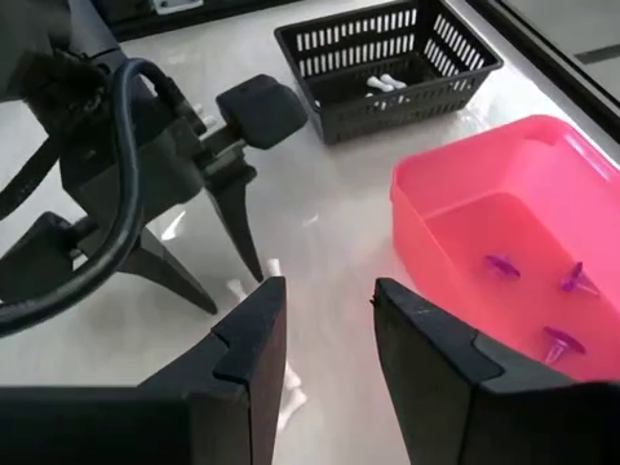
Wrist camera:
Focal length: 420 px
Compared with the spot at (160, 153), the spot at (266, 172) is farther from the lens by 171 mm.
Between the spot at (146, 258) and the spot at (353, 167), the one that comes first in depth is the spot at (146, 258).
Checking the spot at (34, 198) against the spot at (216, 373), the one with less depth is the spot at (216, 373).
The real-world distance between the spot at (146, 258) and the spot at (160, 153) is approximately 84 mm.
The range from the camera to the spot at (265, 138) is 222 mm.
